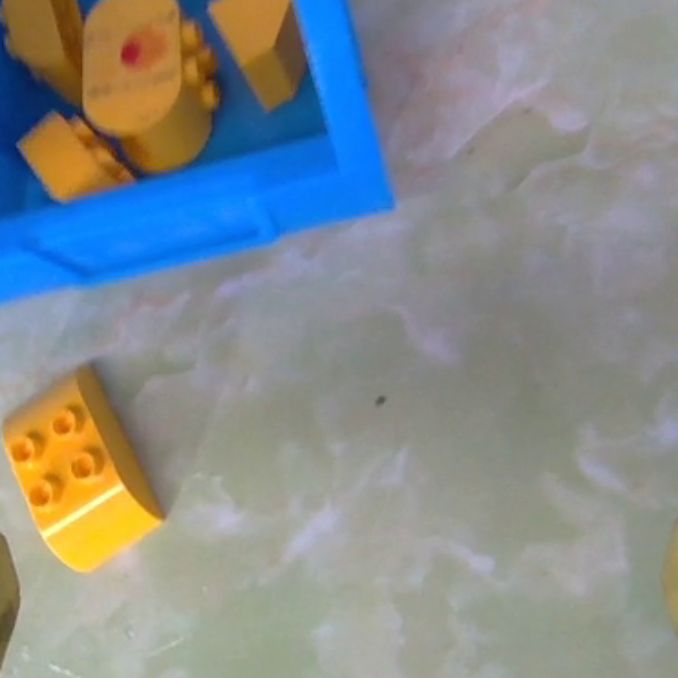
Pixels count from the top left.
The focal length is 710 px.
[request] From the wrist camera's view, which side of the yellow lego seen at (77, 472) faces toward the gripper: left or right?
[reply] right
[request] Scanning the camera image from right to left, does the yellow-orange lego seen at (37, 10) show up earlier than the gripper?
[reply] no
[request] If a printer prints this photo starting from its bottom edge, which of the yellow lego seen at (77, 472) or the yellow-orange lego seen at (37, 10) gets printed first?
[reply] the yellow lego
